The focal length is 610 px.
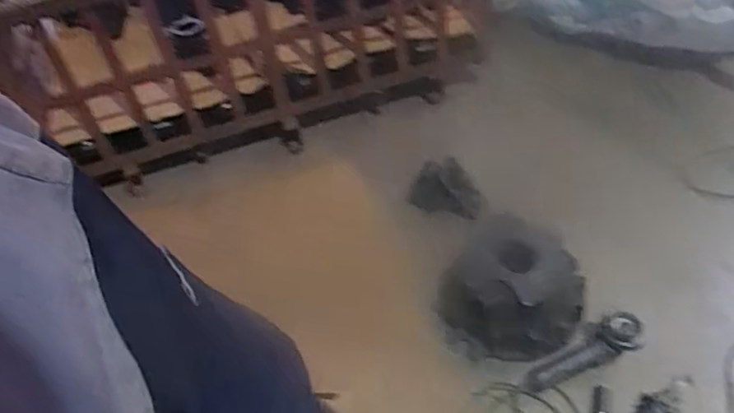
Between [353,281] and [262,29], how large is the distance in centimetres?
86.1

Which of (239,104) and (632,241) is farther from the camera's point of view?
(239,104)

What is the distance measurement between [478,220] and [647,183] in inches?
23.08

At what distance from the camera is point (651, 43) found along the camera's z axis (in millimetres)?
2103

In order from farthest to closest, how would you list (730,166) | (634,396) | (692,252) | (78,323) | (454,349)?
(730,166) > (692,252) > (454,349) > (634,396) > (78,323)

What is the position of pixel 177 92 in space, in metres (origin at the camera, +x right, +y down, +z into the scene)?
(-0.618, -0.371, 1.979)

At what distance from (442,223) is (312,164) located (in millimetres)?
541

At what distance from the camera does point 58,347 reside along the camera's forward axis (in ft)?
0.600

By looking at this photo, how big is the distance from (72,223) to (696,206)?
188.0 cm

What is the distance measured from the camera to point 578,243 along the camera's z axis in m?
1.749

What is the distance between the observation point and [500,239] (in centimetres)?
152.9

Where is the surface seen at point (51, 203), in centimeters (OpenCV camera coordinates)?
(-10.7, -0.1, 20.6)

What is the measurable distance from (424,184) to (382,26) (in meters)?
0.595

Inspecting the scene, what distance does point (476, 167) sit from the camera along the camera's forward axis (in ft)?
6.846

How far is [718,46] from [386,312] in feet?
4.765

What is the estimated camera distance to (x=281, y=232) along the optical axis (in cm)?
184.2

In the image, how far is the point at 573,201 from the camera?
190.3 centimetres

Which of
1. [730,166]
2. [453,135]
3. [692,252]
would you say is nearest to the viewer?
[692,252]

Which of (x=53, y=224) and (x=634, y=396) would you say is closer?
(x=53, y=224)

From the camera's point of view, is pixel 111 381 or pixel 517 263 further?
pixel 517 263

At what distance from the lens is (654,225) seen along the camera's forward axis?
5.792ft

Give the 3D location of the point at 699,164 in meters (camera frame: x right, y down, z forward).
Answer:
(1.009, -0.128, 1.843)

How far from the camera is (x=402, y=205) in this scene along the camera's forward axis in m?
1.819
